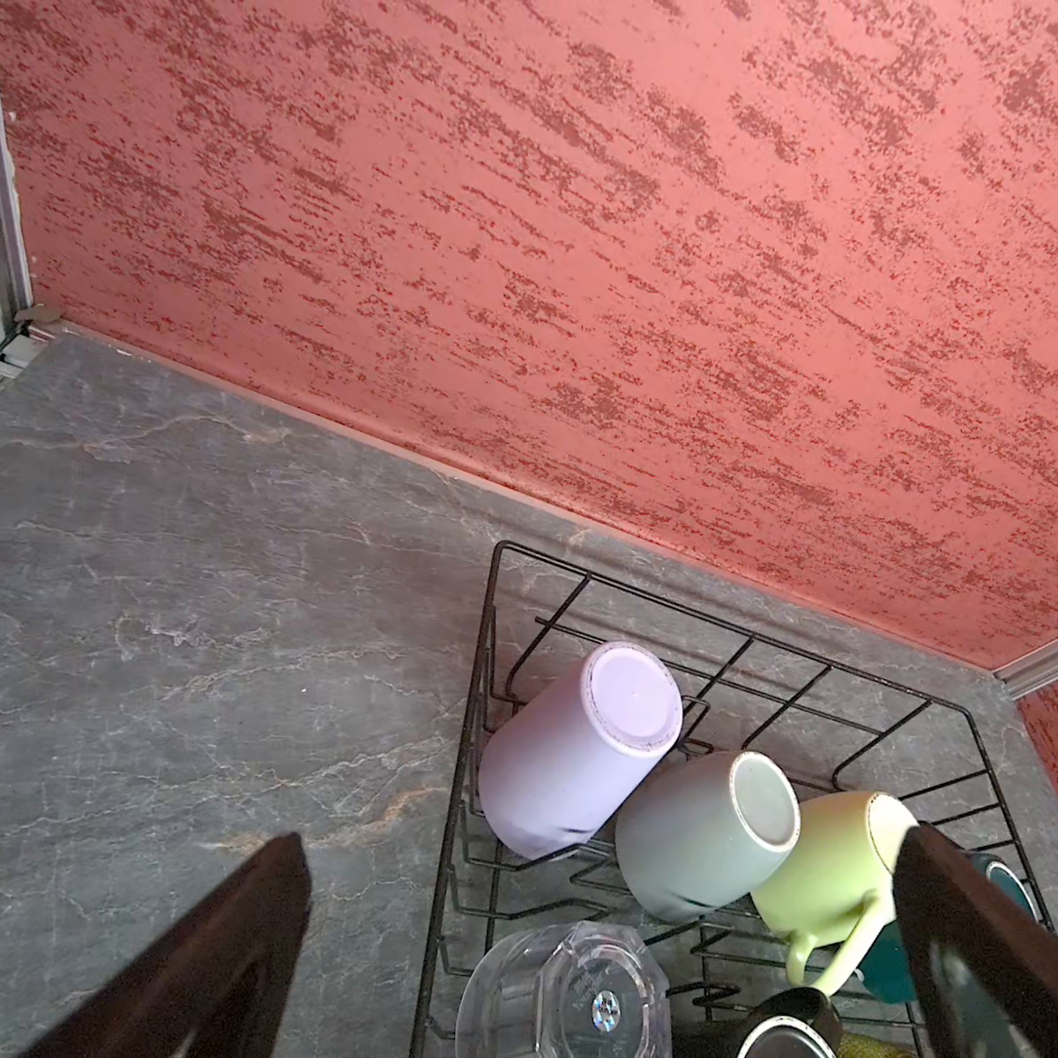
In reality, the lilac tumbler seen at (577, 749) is 70 millimetres wide.
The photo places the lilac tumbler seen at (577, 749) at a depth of 304 millimetres.
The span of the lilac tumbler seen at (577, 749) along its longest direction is 140 millimetres.
